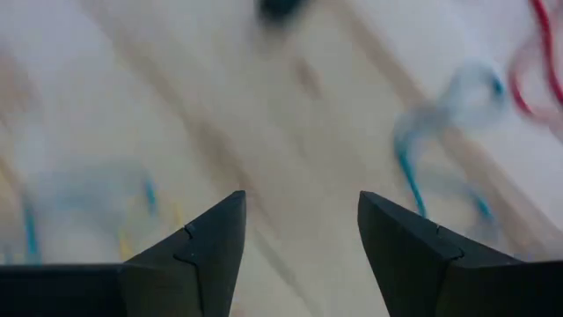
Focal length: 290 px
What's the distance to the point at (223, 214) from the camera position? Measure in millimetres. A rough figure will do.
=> 84
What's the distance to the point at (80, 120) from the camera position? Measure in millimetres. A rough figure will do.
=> 175
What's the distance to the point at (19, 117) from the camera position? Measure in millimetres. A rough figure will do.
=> 177
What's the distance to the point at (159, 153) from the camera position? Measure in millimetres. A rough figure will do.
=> 174
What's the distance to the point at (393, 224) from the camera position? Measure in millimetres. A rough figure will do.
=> 80
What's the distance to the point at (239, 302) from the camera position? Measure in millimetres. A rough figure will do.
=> 172
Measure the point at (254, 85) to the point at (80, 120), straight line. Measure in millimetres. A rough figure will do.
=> 110
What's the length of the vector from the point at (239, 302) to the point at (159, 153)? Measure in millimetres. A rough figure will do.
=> 102
